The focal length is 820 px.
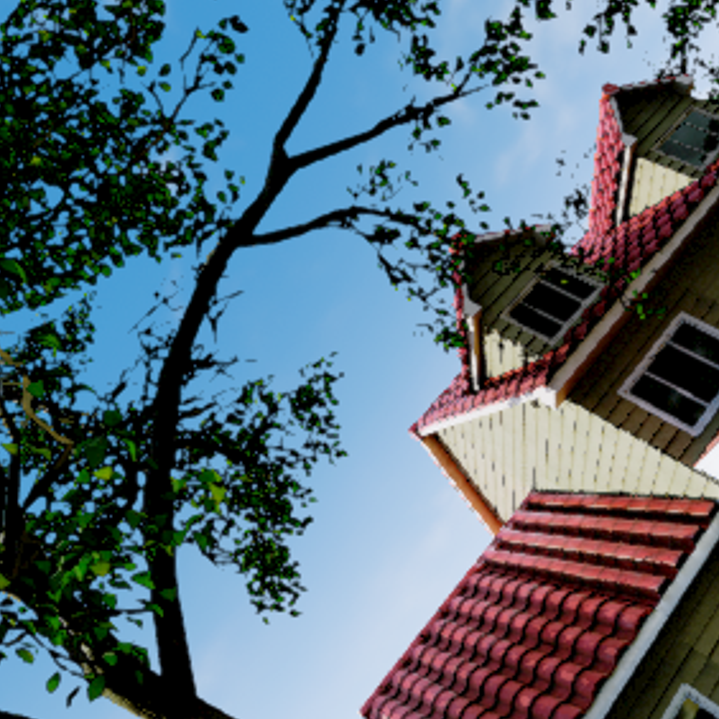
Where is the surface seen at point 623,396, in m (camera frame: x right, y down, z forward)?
(4.18, 0.61, 12.40)

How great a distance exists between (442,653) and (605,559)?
3267mm

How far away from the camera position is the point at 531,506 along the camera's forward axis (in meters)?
15.5

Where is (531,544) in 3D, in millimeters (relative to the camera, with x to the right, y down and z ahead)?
(3151, 3362, 14262)

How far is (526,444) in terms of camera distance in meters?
14.7

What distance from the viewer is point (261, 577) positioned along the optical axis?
13.0m

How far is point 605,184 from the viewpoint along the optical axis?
55.8 ft

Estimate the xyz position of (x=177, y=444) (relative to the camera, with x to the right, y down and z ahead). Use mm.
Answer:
(-2282, 1143, 10767)

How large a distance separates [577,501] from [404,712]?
4.71 m

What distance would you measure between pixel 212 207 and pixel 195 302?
4.49 ft

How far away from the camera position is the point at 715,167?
14685 millimetres

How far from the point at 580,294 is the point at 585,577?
4.77m

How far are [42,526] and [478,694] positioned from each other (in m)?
8.75

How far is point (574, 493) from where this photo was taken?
1469 centimetres

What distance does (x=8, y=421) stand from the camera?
27.3ft

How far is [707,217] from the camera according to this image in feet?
46.0

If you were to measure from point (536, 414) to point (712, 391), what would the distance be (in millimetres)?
2876

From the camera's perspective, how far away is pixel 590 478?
45.5 feet
